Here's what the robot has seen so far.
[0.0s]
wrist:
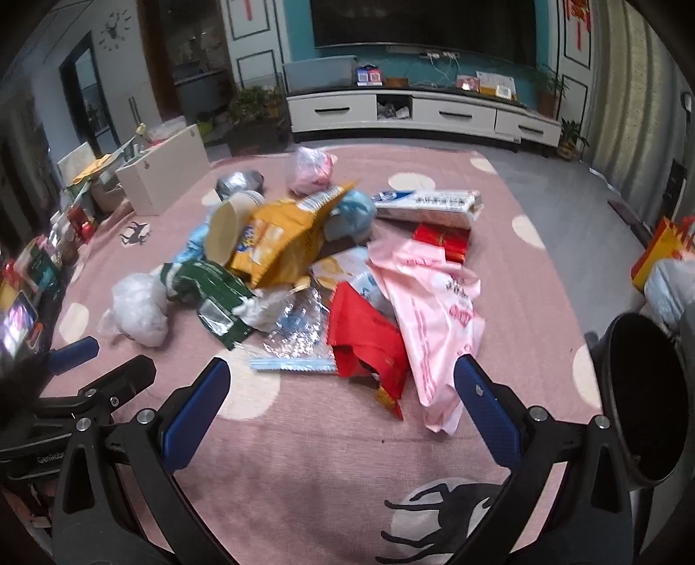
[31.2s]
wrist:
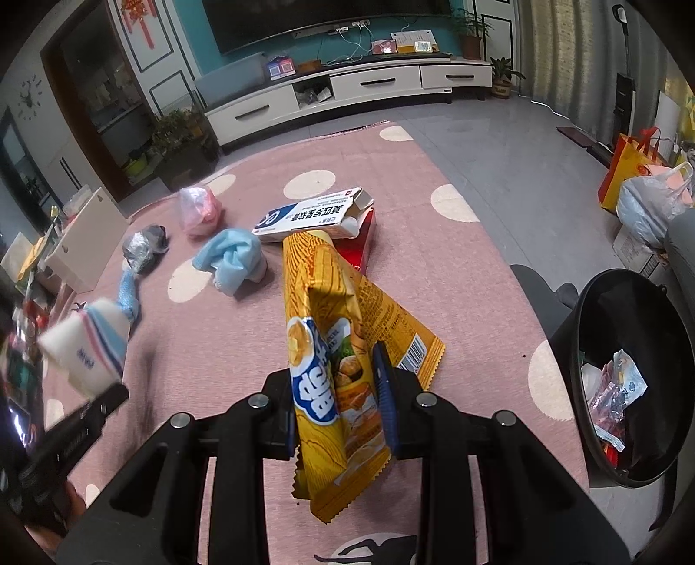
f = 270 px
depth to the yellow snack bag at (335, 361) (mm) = 98
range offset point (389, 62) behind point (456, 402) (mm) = 1094
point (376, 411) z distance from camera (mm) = 103
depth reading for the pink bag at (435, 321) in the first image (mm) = 156
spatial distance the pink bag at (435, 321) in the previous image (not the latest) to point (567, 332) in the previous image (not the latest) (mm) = 167
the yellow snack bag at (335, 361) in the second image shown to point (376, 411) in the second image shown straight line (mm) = 30
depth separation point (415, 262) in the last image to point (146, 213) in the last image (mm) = 210
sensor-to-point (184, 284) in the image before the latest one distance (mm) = 221
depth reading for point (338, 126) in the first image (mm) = 1612
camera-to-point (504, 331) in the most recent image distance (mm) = 175
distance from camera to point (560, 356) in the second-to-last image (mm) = 176
